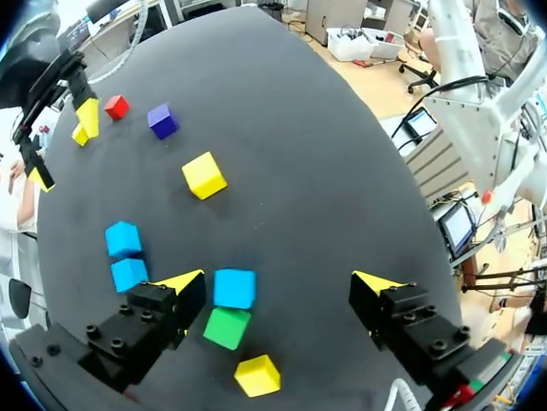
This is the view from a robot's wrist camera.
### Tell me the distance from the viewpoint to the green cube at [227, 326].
14.2 centimeters

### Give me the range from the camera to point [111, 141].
23.4 centimeters

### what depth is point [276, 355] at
15.8 centimeters

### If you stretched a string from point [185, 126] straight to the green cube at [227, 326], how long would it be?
23.7 centimeters

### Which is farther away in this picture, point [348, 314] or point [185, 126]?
point [185, 126]

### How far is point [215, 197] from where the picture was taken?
20.4 centimeters

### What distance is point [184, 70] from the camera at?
27.2 centimeters

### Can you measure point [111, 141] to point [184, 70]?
17.6 centimeters

